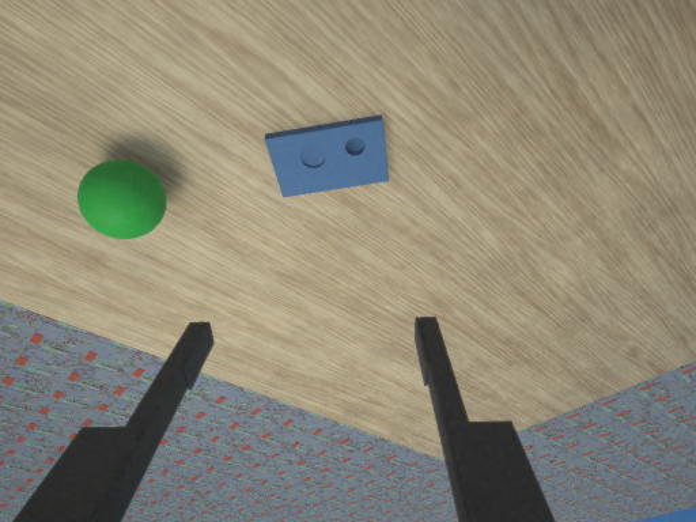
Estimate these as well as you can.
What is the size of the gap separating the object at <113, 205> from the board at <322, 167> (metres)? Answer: approx. 0.081 meters
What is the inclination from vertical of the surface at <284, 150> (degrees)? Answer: approx. 90 deg
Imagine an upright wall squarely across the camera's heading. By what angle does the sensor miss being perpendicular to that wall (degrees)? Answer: approx. 44 deg
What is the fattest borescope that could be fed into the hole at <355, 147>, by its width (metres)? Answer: approx. 0.014 meters
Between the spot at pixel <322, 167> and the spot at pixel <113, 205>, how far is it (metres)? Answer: approx. 0.145 meters
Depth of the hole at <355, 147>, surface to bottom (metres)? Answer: approx. 0.007 meters
